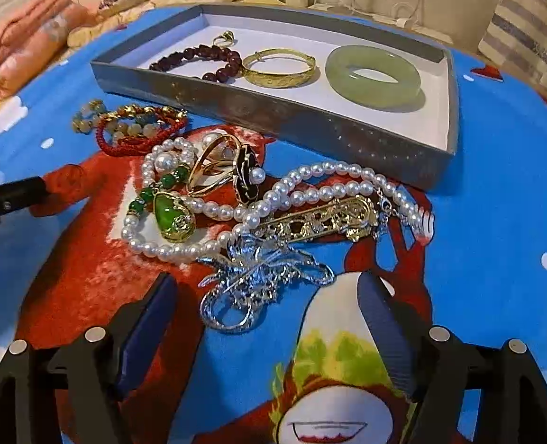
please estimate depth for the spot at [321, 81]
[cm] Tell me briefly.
That's 21.1 cm.
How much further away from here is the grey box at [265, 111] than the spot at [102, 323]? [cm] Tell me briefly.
Around 4.9 cm, I think.
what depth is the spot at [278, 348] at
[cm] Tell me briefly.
About 10.9 cm.
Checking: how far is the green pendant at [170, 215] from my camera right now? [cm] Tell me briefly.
Depth: 13.1 cm.
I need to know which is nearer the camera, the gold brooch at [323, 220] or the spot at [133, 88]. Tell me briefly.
The gold brooch at [323, 220] is closest.
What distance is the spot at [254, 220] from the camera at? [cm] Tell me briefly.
12.9 cm from the camera.
